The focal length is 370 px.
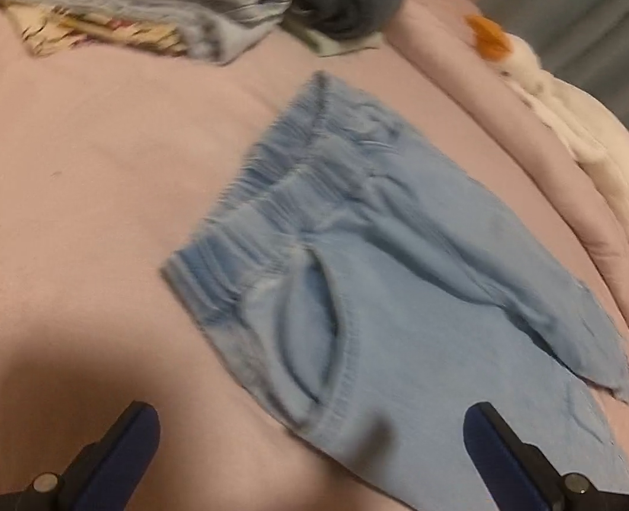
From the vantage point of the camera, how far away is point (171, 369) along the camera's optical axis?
0.12 meters

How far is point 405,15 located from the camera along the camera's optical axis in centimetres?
45.0

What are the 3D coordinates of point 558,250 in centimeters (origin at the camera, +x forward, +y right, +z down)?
(45.2, 35.7, -1.9)

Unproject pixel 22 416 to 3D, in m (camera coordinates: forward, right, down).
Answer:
(0.086, -0.100, 0.050)

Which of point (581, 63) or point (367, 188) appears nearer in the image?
point (367, 188)

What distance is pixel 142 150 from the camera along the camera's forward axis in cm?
16.6

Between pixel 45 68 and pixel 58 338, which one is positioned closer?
pixel 58 338

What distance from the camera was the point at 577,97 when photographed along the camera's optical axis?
64.5 cm

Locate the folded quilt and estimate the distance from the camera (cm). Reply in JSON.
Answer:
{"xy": [618, 265], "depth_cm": 52.7}

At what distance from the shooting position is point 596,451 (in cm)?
25.7

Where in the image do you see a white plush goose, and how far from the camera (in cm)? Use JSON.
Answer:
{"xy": [588, 128], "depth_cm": 60.0}

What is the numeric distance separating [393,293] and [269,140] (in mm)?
114

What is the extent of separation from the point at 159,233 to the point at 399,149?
0.661ft

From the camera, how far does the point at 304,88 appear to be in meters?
0.26

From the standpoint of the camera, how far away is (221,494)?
0.11m

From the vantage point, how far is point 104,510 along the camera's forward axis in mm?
60

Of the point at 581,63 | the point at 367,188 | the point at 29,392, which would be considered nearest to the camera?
the point at 29,392

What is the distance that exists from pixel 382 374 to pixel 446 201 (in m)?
0.15

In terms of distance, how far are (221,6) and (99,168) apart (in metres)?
0.15
